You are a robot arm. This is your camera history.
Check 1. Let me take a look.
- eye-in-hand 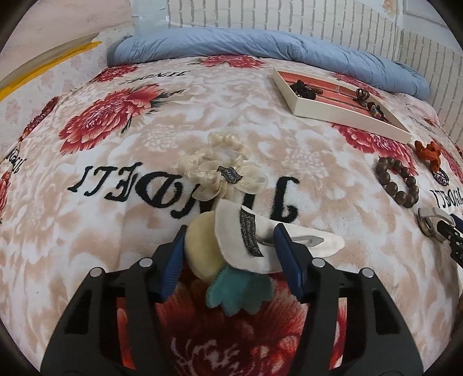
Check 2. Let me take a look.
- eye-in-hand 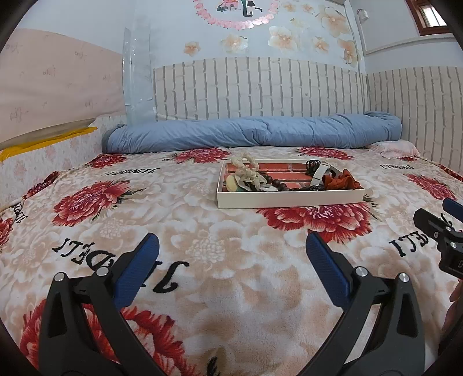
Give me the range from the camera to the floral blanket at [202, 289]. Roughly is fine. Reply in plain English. 0.17 m, roughly.
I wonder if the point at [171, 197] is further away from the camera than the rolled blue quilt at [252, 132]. nope
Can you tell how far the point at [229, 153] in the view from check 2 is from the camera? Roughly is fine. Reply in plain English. 0.79 m from the camera.
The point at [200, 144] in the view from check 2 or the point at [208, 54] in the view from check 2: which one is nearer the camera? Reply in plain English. The point at [200, 144] in the view from check 2, by the look of it.
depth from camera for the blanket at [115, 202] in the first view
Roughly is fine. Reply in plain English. It's about 0.15 m away.
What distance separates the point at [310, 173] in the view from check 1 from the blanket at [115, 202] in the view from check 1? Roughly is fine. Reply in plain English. Best guess: 0.21 m.
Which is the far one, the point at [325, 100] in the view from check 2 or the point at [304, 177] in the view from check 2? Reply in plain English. The point at [325, 100] in the view from check 2, by depth.
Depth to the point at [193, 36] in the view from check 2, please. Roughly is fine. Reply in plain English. 1.00 m from the camera.
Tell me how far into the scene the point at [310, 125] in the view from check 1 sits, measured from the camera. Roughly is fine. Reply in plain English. 0.26 m or so.
